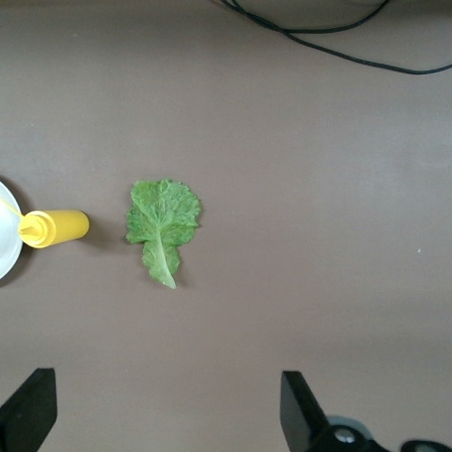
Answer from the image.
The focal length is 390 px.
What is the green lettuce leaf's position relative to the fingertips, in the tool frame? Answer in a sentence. The fingertips need to go 0.039 metres to the left, 0.046 metres up and 0.444 metres forward.
